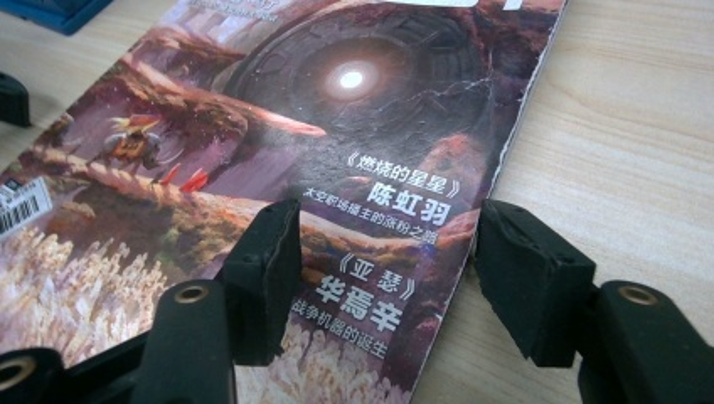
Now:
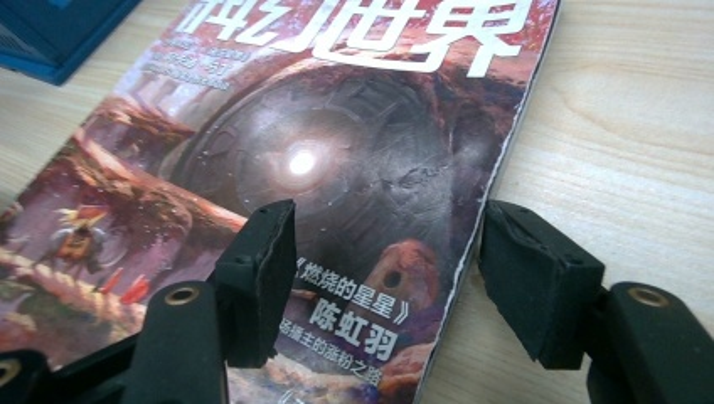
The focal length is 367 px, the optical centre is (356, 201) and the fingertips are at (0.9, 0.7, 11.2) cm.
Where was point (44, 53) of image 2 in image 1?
[57, 1]
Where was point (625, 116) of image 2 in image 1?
[600, 94]
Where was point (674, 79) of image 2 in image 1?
[646, 65]
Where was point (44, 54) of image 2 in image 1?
[57, 3]
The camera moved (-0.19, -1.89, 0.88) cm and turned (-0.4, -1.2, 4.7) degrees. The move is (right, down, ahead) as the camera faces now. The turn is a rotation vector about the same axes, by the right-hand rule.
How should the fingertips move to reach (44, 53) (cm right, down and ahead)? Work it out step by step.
In image 1: (57, 1)
Lens distortion: small
Corrected for the turn = (57, 1) rotated by (0.4, 1.2, -4.7) degrees = (53, 26)
Shift in y = 26 − 53 = -27 px
Pixels from centre = 26 − 201 = -175 px
Depth = (focal length × move down − pixels from centre × move ahead) / shift = (367 × (-1.89) − (-175) × 0.88) / (-27) = (-693.63 − (-154)) / (-27) = -539.63 / (-27) = 20.0 cm
Right of the camera ≈ -17.1 cm
Down from the camera ≈ -8.2 cm
From the fingertips = (right, down, depth) − fingertips = (-17.1, -8.2, 20.0) − (0.9, 0.7, 11.2) = (-18.0, -8.9, 8.8) cm
Between the fingers? no
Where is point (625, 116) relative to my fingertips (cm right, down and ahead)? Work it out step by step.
In image 1: (600, 94)
Lens distortion: small
Corrected for the turn = (600, 94) rotated by (0.4, 1.2, -4.7) degrees = (602, 69)
Shift in y = 69 − 116 = -47 px
Pixels from centre = 69 − 201 = -132 px
Depth = (focal length × move down − pixels from centre × move ahead) / shift = (367 × (-1.89) − (-132) × 0.88) / (-47) = (-693.63 − (-116.16)) / (-47) = -577.47 / (-47) = 12.3 cm
Right of the camera = (x − centre x) × depth / focal length = (625 − 356) × 12.3 / 367 = 9.0 cm
Down from the camera = (y − centre y) × depth / focal length = (116 − 201) × 12.3 / 367 = -2.8 cm
From the fingertips = (right, down, depth) − fingertips = (9.0, -2.8, 12.3) − (0.9, 0.7, 11.2) = (8.1, -3.5, 1.1) cm
Between the fingers? no
